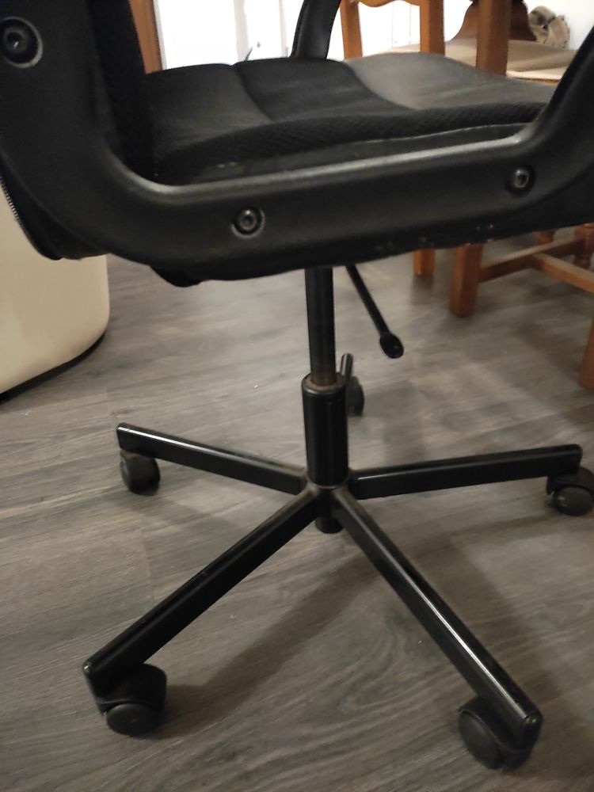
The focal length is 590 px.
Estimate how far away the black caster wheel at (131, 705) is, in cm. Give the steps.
Endpoints: (144, 664), (144, 736)
True span ≈ 6.9 cm
Span in the image = 736 - 664 = 72 px
Distance from the camera = focal length × true span / span in the image = 590 × 6.9 / 72 = 56.5 cm
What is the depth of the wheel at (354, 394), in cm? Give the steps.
Endpoints: (354, 375), (356, 417)
True span ≈ 6.9 cm
Span in the image = √((356 - 354)² + (417 - 375)²) = 42 px
Distance from the camera = focal length × true span / span in the image = 590 × 6.9 / 42 = 96.9 cm
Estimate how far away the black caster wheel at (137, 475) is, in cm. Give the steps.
Endpoints: (139, 454), (139, 494)
True span ≈ 5.8 cm
Span in the image = 494 - 454 = 40 px
Distance from the camera = focal length × true span / span in the image = 590 × 5.8 / 40 = 85.5 cm
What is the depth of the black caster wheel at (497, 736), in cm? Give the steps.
Endpoints: (457, 719), (537, 740)
True span ≈ 7.3 cm
Span in the image = √((537 - 457)² + (740 - 719)²) = 83 px
Distance from the camera = focal length × true span / span in the image = 590 × 7.3 / 83 = 51.9 cm
